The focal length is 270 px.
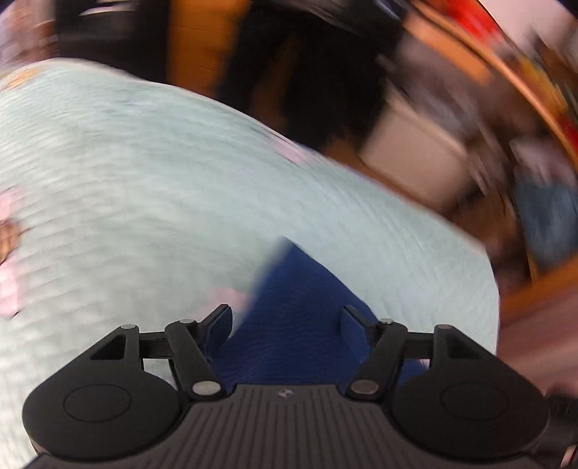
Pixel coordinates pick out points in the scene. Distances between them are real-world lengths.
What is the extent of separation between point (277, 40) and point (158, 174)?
1.694 ft

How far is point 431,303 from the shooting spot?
215 millimetres

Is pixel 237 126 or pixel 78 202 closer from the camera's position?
pixel 78 202

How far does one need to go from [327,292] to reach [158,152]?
18.9 cm

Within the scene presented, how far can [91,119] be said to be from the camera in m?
0.214

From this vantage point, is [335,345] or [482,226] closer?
[335,345]

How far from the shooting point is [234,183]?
8.57 inches

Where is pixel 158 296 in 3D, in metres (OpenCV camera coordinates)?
(-0.084, 0.035, 0.163)

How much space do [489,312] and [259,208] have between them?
0.284 metres

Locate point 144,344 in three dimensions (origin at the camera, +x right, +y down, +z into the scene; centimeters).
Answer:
(-5.1, 3.6, 8.3)

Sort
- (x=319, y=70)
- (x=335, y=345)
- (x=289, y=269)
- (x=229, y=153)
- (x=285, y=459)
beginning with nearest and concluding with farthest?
(x=285, y=459)
(x=335, y=345)
(x=289, y=269)
(x=229, y=153)
(x=319, y=70)

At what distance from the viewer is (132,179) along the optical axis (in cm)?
19.7

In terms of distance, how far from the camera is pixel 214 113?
0.840 feet

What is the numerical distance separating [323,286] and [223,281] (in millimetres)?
71

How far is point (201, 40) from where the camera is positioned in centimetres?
66.6

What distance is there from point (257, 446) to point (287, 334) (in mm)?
114

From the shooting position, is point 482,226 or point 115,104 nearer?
point 115,104

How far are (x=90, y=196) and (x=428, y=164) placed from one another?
115.1cm

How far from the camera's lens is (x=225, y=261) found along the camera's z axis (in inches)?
7.32

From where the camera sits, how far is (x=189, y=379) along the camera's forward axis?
6.5cm

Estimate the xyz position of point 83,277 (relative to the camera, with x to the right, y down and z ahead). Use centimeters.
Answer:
(-14.4, 2.4, 15.1)

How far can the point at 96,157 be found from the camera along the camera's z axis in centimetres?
19.7

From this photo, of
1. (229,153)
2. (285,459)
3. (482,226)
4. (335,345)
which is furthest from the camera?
(482,226)
